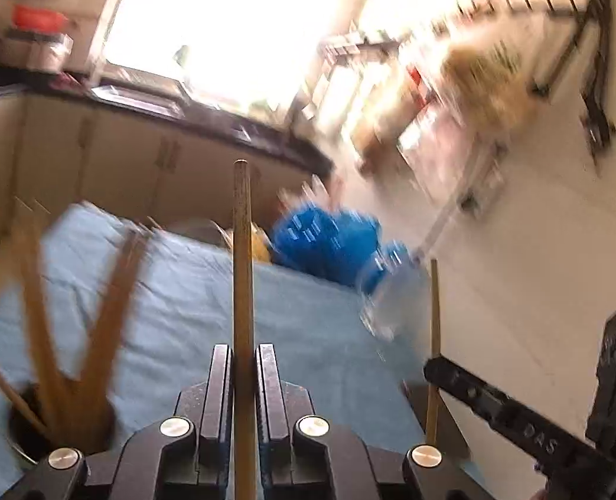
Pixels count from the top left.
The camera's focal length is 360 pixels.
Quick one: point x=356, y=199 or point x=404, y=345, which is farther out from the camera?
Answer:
Point x=356, y=199
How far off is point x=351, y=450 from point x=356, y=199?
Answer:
About 132.2 centimetres
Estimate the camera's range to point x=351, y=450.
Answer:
About 7.1 centimetres
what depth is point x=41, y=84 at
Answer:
About 115.8 centimetres
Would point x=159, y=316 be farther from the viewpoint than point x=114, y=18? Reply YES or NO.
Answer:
NO
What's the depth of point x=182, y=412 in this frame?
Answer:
About 8.2 centimetres
